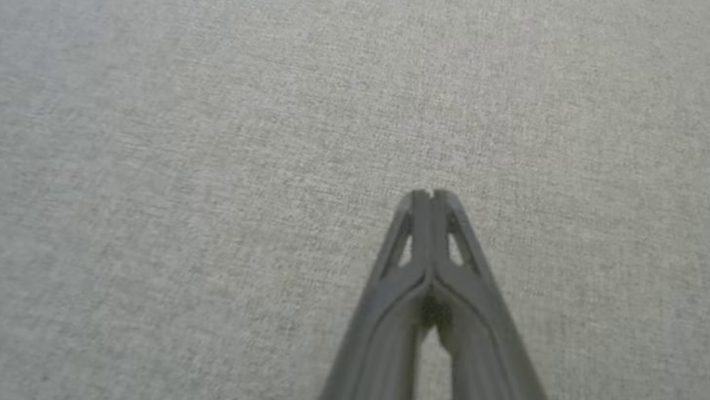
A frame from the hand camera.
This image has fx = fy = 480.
Question: Could you estimate how far the spot at <450, 117> is from the camera? Answer in a sentence.
Answer: The image puts the spot at <450, 117> at a depth of 175mm.

Question: From where this photo was taken, how far away is the spot at <48, 386>? Tell me briefly.
Answer: The depth of the spot at <48, 386> is 131mm.

Question: Between the spot at <443, 275> and the spot at <356, 217>, which is at greater depth? Answer in a sentence.
Answer: From the camera's viewpoint, the farther of the spot at <443, 275> and the spot at <356, 217> is the spot at <356, 217>.

